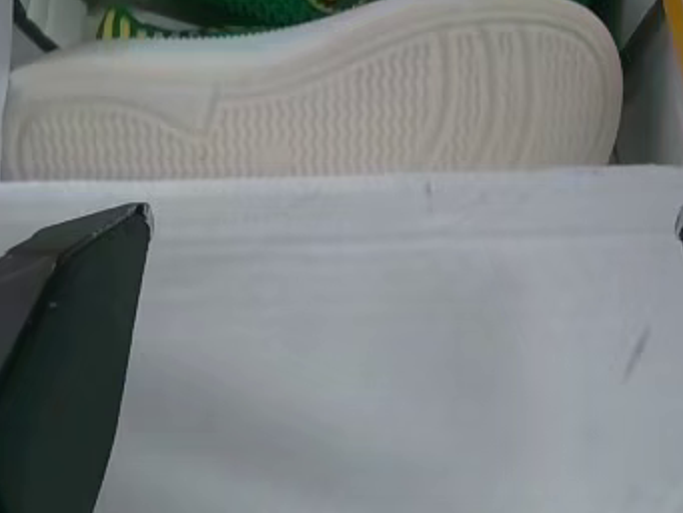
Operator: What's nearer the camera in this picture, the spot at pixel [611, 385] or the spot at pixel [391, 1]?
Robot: The spot at pixel [611, 385]
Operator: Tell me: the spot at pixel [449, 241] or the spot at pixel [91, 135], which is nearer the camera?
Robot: The spot at pixel [449, 241]
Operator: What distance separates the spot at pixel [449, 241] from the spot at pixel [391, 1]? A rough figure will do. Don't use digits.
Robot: Six centimetres
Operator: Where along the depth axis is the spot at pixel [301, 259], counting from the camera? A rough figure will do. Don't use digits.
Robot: Fifteen centimetres
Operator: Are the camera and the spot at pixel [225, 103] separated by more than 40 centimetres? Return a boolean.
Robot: False
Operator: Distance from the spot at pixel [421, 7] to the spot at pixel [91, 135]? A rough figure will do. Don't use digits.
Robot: Eight centimetres
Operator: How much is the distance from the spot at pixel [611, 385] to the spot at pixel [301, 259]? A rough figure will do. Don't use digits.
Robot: Six centimetres
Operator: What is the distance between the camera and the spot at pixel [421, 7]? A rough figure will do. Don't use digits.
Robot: Seventeen centimetres
